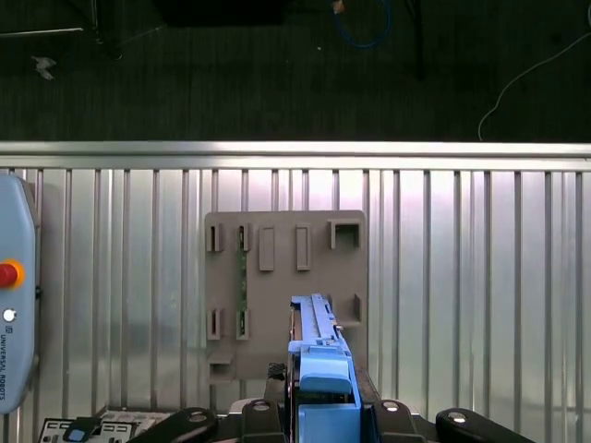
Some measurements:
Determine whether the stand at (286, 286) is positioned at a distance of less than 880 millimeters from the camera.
yes

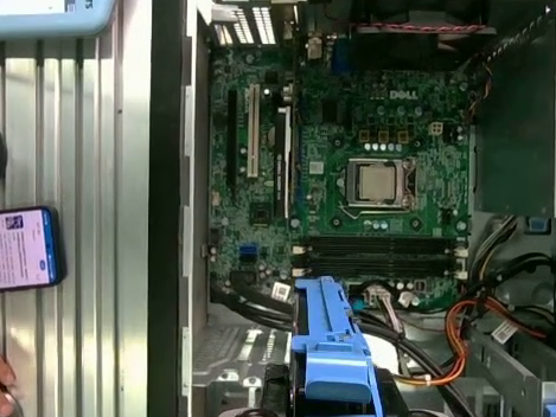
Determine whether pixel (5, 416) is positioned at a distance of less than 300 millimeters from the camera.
no

